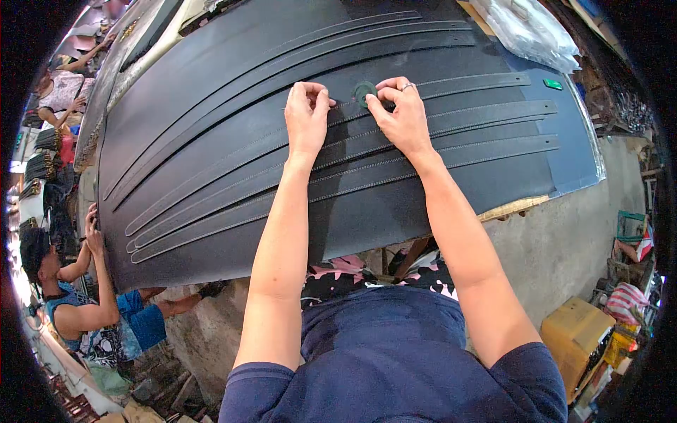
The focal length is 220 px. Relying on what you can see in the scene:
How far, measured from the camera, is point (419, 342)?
25.7cm

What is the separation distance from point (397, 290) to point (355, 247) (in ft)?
0.479

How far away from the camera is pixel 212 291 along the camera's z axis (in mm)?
1280

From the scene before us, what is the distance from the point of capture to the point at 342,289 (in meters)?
0.406

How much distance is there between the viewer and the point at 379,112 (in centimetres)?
26.6

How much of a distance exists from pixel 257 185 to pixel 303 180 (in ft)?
0.303

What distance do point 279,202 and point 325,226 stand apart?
8.1 cm

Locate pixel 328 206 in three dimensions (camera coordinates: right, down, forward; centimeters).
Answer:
(-1.7, -2.3, 32.5)

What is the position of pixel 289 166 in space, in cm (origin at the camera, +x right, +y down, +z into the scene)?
(-6.7, -7.5, 28.2)

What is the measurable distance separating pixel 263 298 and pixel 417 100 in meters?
0.339

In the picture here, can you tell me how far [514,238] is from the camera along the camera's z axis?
987 millimetres

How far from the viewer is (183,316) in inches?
54.68

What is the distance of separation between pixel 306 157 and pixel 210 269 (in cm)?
27.3

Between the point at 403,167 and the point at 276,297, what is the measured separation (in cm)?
26.1

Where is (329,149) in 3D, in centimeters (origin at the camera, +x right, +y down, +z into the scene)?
(-1.5, -10.8, 31.7)

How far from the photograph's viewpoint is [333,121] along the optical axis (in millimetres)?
315

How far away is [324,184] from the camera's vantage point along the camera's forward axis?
1.052ft

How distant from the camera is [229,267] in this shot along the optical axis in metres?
0.346
